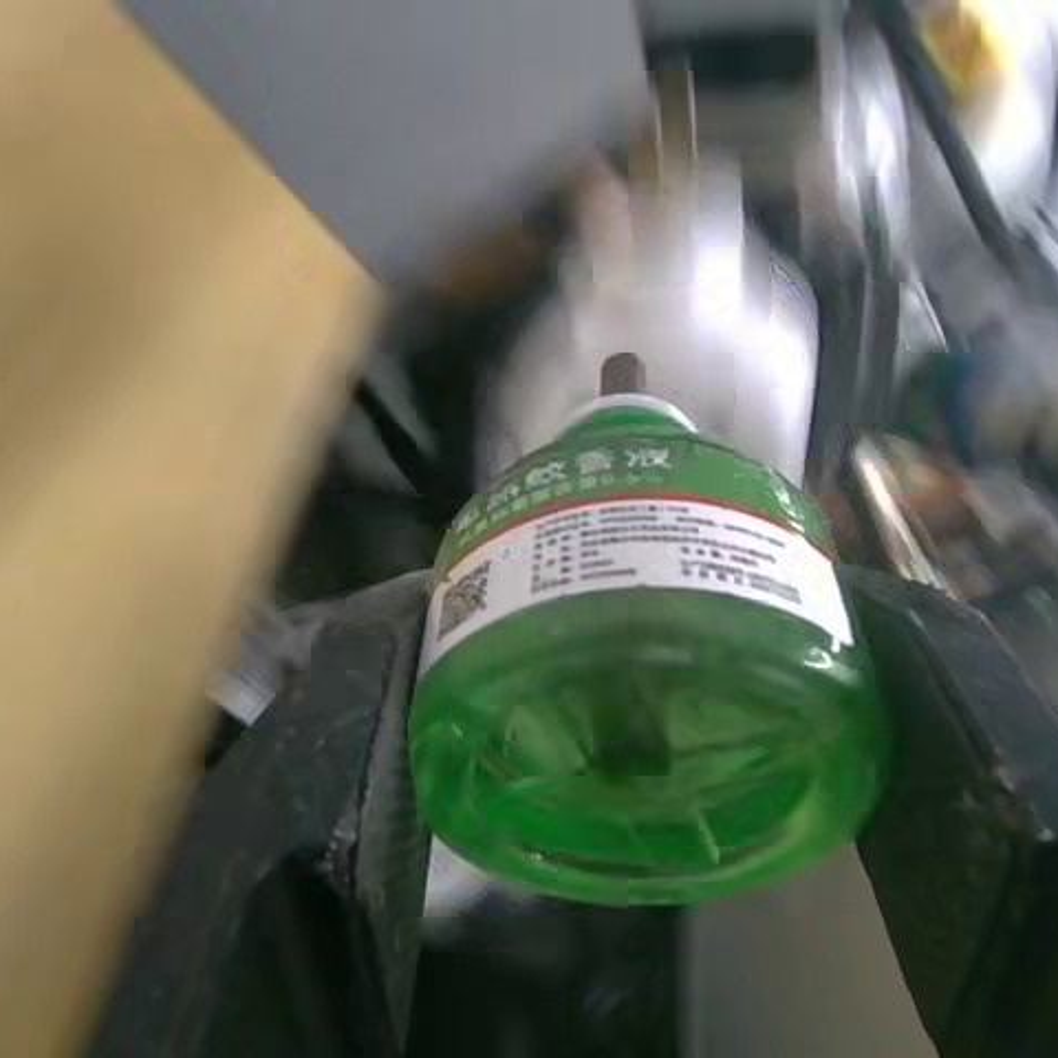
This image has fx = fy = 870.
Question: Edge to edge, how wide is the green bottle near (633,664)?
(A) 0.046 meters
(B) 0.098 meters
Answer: (A)

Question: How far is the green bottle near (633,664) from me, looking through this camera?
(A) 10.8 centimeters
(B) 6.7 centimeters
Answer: (B)

